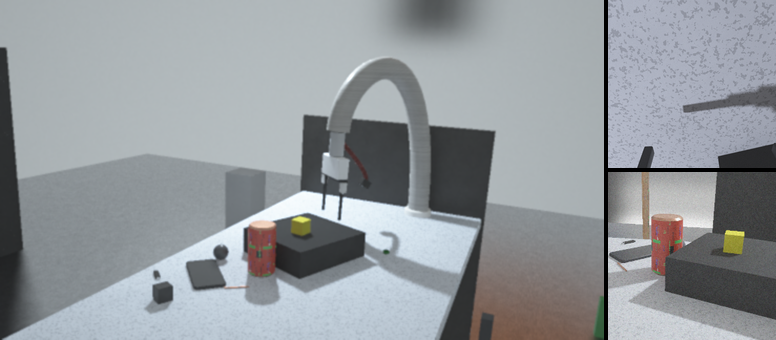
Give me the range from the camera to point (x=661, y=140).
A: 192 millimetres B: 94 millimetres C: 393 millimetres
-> A
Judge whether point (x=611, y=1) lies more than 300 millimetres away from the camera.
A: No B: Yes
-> A
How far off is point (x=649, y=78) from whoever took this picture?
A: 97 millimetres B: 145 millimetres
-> B
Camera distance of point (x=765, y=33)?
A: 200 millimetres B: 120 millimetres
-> B
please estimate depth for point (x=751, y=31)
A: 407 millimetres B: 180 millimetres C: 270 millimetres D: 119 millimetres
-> D
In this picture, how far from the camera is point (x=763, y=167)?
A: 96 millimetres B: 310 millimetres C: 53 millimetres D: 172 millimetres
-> D
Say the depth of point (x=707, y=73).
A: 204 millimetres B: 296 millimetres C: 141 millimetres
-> C
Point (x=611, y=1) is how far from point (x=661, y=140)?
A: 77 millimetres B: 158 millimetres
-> B
